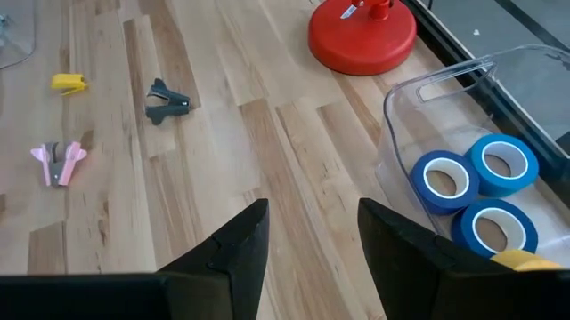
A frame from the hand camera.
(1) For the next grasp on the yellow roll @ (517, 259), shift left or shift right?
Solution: right
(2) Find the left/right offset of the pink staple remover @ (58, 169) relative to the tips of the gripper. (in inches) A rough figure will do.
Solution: left 11 inches
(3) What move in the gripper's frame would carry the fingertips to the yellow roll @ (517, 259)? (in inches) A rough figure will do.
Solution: right 7 inches, down 4 inches and forward 3 inches
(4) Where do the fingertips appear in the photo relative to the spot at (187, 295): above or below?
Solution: above
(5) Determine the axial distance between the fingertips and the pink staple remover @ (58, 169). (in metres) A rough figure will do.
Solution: 0.21 metres
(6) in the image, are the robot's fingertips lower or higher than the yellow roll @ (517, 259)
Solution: higher
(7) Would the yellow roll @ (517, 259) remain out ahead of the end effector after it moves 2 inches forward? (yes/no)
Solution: yes
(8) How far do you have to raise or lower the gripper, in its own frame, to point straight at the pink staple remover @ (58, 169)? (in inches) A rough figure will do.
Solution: down 3 inches
